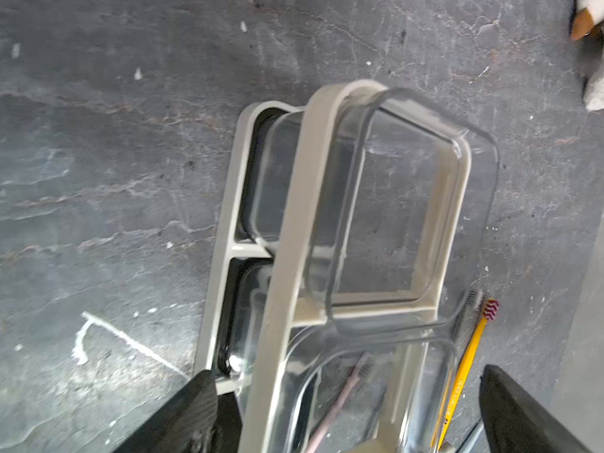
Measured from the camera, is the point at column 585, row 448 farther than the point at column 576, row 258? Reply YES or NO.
NO

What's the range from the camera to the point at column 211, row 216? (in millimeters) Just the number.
184

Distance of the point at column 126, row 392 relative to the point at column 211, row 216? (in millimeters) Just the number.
98

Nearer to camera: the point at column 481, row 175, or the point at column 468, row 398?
point at column 481, row 175

